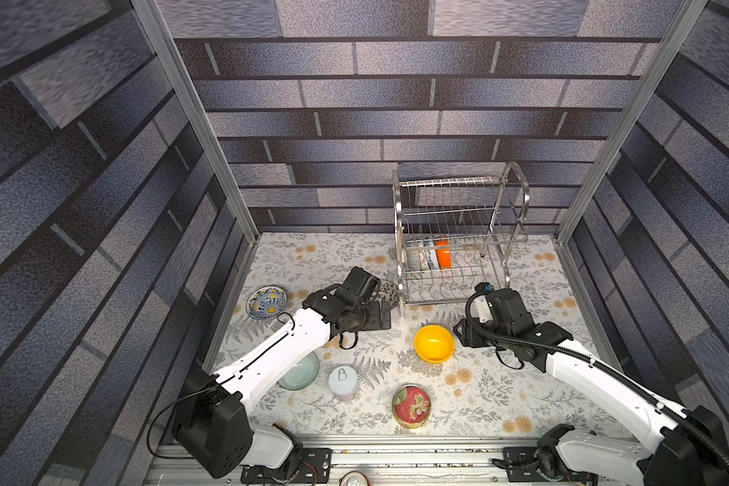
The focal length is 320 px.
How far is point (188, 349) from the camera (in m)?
0.888
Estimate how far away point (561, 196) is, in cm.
114.8
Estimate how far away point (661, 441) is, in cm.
40.5
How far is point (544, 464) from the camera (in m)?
0.682
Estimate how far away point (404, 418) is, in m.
0.792
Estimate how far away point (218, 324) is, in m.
1.053
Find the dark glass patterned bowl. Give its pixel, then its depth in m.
(414, 256), 1.006 m
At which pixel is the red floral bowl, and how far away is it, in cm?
(412, 405), 80.6 cm
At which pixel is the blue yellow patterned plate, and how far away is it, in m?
(267, 303), 1.028 m
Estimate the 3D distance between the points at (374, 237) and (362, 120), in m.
0.429
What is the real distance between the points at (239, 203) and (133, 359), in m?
0.603
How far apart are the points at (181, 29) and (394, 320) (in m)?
0.912
